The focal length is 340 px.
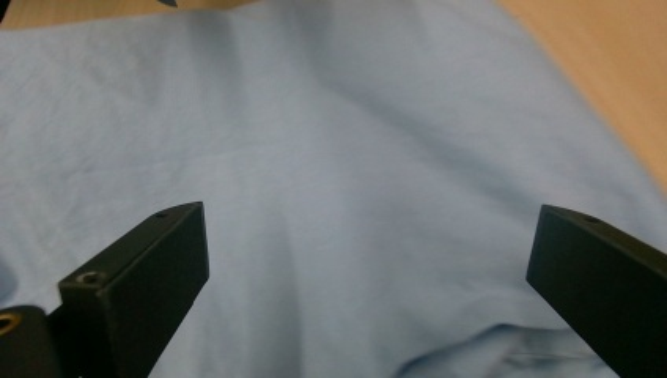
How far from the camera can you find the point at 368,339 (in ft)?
0.451

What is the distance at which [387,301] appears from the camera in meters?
0.145

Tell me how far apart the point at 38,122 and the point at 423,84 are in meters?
0.226

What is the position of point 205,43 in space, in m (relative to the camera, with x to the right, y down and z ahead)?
(-0.085, -0.097, 0.226)

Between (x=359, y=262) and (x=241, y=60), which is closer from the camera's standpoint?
(x=359, y=262)

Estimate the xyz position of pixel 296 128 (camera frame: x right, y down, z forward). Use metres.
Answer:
(-0.020, -0.034, 0.191)

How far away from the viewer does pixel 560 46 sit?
227 mm

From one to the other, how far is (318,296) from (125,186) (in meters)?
0.115

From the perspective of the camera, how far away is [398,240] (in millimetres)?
158

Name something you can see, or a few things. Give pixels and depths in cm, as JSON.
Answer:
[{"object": "cloth", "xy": [339, 158], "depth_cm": 18.1}]

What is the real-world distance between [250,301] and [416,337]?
70 mm

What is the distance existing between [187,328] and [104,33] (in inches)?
8.27

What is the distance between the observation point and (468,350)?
136 mm

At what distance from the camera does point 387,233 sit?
16.0cm

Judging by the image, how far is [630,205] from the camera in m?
0.170

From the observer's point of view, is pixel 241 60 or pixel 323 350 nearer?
pixel 323 350

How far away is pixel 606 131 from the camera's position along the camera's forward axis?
0.193m
